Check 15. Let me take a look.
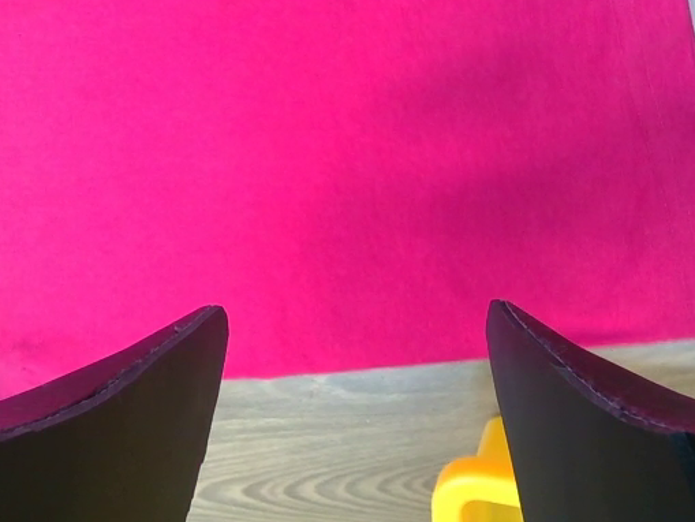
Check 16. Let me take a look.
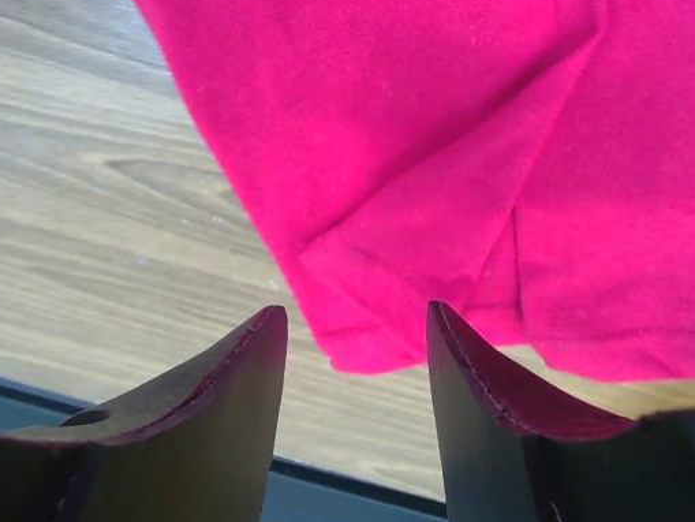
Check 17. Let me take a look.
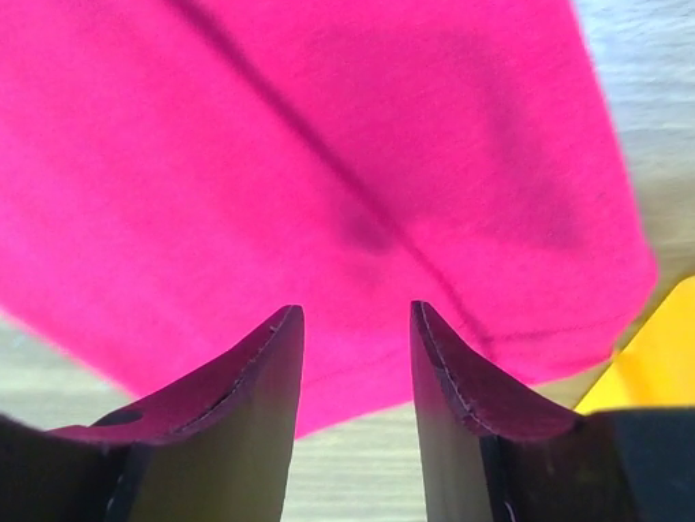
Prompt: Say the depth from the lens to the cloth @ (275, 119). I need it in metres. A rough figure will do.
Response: 0.15

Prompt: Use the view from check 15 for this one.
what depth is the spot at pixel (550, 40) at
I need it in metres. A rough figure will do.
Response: 0.20

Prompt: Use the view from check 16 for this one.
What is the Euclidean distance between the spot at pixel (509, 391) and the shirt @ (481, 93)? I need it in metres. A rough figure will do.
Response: 0.10

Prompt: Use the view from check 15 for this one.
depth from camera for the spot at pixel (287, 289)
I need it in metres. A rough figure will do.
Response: 0.27

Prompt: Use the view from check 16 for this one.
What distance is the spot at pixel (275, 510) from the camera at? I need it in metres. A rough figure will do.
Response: 0.37

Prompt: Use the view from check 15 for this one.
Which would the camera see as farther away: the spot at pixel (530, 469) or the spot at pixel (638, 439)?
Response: spot at pixel (530, 469)

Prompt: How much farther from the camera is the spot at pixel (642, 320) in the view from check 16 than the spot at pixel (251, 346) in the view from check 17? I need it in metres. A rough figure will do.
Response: 0.09

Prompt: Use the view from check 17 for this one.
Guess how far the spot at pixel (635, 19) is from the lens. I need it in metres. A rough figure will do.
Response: 0.13

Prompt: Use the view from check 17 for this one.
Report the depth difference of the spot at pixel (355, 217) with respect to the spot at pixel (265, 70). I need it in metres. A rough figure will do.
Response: 0.03

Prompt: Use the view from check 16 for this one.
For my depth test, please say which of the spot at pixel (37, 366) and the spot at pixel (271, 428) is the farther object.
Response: spot at pixel (37, 366)

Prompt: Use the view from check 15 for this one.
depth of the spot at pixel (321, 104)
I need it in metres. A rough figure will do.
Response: 0.23

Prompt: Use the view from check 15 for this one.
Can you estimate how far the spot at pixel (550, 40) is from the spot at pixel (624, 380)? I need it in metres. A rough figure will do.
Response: 0.15

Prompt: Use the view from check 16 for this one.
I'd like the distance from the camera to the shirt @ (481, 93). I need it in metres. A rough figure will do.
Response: 0.16

